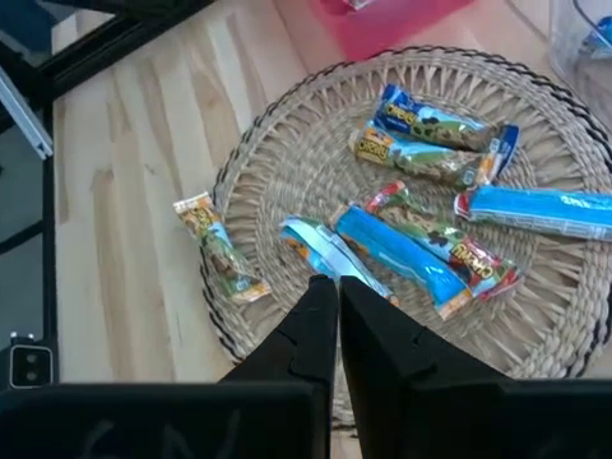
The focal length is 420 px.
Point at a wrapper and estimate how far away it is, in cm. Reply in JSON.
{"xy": [487, 272], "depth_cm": 29.5}
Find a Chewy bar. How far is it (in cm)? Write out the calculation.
Location: (585, 216)
Opposite edges: (552, 234), (558, 190)
Size in the image = √((558 − 552)² + (234 − 190)²) = 44 px
True size ≈ 3.3 cm
Distance from the camera = focal length × true size / size in the image = 420 × 3.3 / 44 = 31.5 cm
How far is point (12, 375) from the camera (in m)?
0.39
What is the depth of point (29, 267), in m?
1.77
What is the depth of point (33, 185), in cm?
199.4
